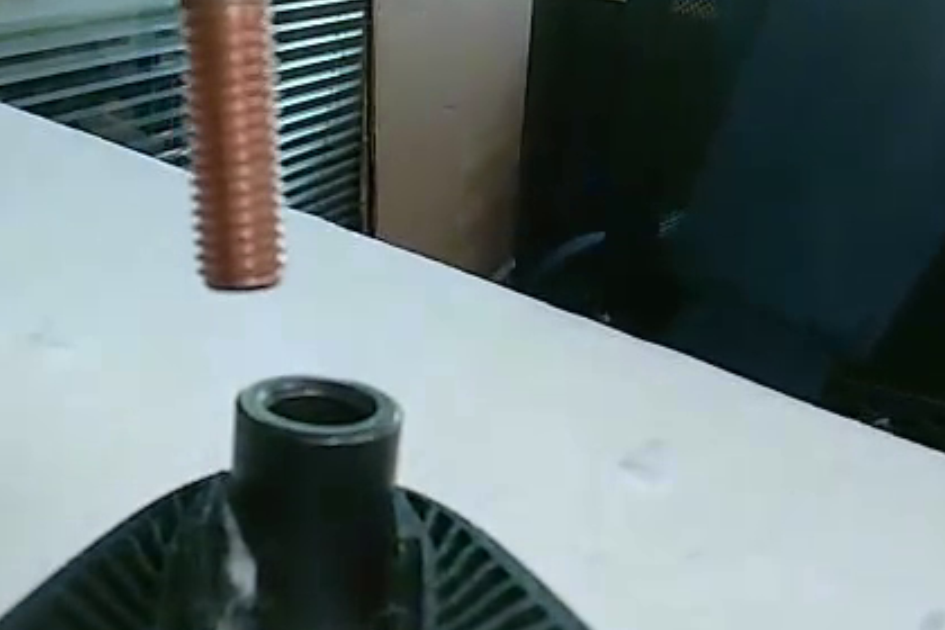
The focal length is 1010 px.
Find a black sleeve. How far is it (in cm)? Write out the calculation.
Position in the image: (313, 529)
Edges: (228, 540), (393, 554)
Apparent span = √((393 - 228)² + (554 - 540)²) = 166 px
Actual span ≈ 2.0 cm
Distance from the camera = focal length · actual span / apparent span = 1010 · 2.0 / 166 = 12.2 cm
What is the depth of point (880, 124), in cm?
42.6
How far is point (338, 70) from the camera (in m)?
1.075
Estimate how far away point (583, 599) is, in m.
0.318
